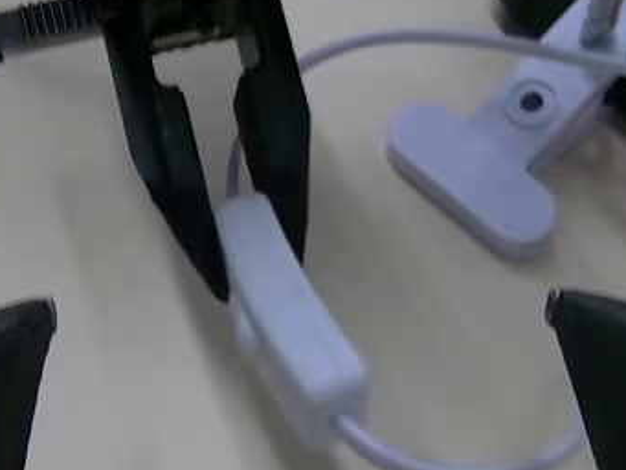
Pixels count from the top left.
Tell me whether pixel (x=458, y=281) is closer to the camera than the switch.
No.
